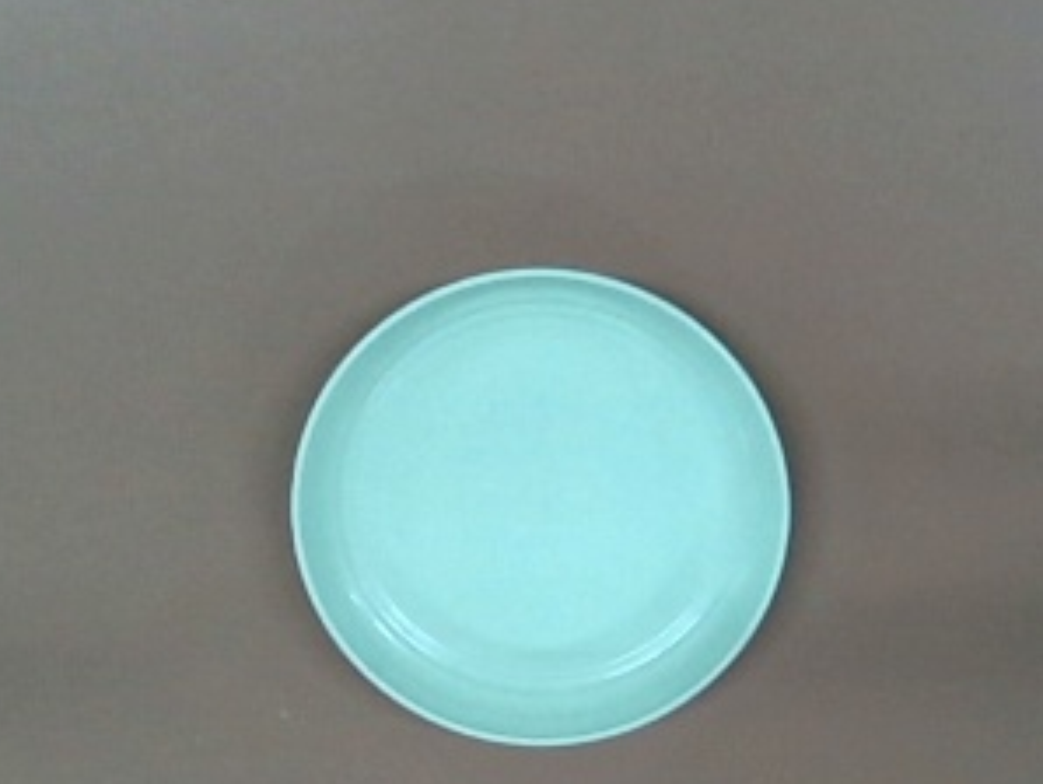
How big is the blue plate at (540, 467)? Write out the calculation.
Physical size ≈ 19.9 cm
Opposite edges: (292, 507), (789, 507)
Apparent size = 789 - 292 = 497 px
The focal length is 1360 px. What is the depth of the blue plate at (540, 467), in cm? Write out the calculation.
Depth = focal length · physical size / apparent size = 1360 · 19.9 / 497 = 54.5 cm
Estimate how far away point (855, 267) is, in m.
0.541
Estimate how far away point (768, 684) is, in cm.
59.4
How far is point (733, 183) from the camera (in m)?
0.531
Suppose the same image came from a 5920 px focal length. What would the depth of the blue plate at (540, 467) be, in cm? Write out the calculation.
Depth = focal length · physical size / apparent size = 5920 · 19.9 / 497 = 237.0 cm
